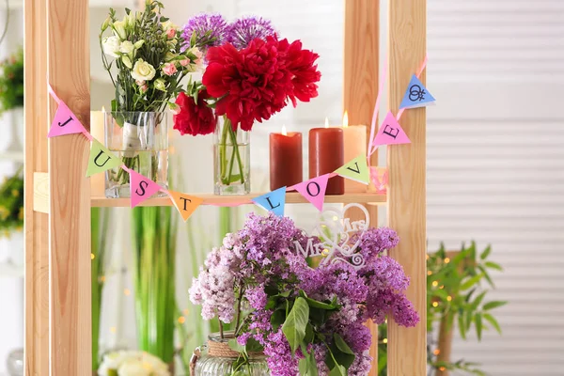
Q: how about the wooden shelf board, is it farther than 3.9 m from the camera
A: Nope.
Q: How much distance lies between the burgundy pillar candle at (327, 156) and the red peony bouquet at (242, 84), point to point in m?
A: 0.26
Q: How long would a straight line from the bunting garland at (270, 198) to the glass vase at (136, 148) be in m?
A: 0.28
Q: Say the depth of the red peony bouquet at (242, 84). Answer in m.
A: 2.04
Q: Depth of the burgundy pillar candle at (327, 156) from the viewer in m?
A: 2.18
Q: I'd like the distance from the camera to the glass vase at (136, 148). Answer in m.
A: 2.09
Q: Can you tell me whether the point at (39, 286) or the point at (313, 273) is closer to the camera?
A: point at (313, 273)
